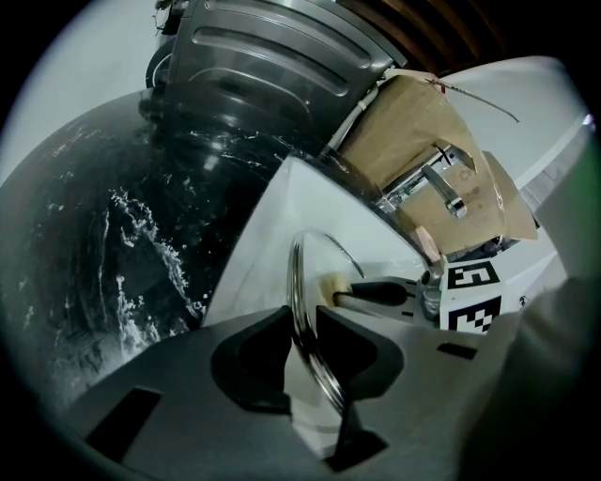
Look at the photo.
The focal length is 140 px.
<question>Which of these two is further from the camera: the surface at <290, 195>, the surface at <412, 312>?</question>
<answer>The surface at <290, 195> is further.</answer>
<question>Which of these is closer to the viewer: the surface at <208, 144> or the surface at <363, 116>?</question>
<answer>the surface at <208, 144></answer>
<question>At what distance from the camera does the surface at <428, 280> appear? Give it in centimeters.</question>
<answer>I'd estimate 13.1 centimetres.</answer>
